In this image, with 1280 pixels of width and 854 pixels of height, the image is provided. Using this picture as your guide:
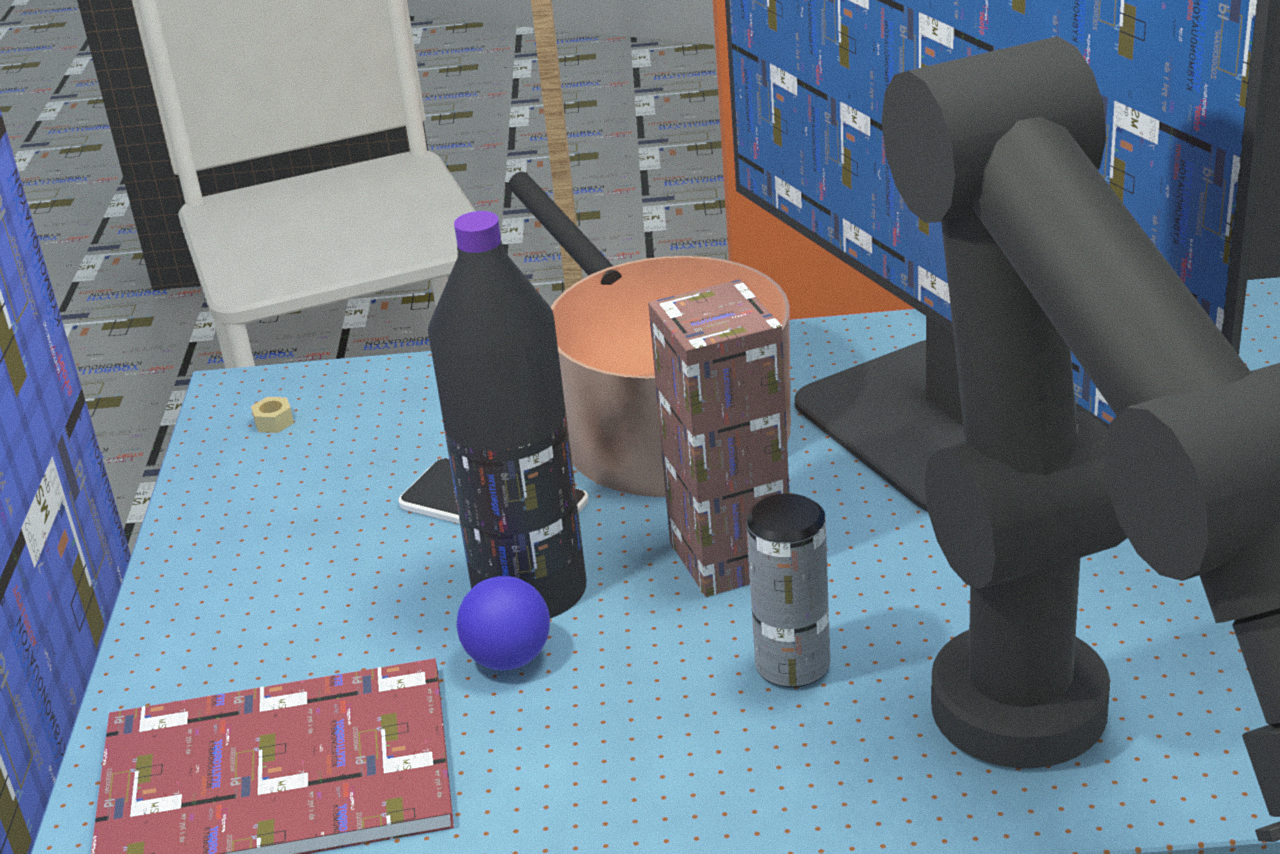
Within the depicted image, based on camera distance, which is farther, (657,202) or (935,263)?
(657,202)

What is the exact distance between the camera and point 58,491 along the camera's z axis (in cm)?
163.8

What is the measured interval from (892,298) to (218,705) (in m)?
1.770

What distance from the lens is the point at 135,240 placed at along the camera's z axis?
3.939 meters

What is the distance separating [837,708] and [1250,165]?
17.57 inches

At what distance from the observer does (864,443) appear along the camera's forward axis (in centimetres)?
149.8

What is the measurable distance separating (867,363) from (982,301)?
540 millimetres

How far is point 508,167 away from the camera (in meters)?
4.096

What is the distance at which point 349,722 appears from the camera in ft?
4.126

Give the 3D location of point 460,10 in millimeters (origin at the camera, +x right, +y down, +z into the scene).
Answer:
(-481, -1116, 4890)

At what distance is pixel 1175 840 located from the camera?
112.5 cm

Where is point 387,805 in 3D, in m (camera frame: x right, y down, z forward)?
(-0.164, 0.246, 1.187)

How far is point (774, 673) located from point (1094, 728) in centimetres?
21.8

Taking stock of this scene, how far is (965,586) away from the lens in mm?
1348

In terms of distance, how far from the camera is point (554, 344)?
4.145 ft

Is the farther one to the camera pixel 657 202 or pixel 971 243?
pixel 657 202

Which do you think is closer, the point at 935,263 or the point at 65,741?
the point at 935,263

